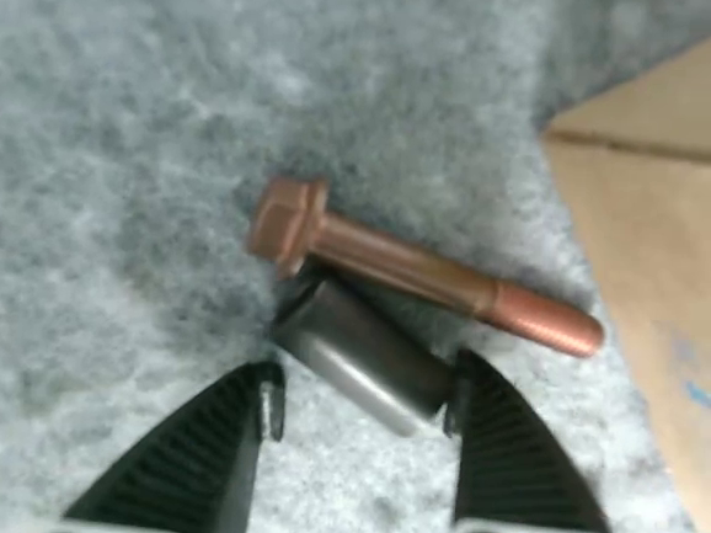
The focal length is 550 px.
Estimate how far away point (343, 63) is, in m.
0.089
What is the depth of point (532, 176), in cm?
9.5
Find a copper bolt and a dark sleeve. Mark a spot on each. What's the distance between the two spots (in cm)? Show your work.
Copper bolt: at (416, 271), depth ≈ 9.5 cm
Dark sleeve: at (361, 357), depth ≈ 9.6 cm
Gap in the image plane ≈ 1.8 cm
Depth gap = 9.6 − 9.5 = 0.1 cm
Total distance = √(gap in the image plane² + depth gap²) = √(1.8² + 0.1²) = 1.8 cm
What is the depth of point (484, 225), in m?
0.098
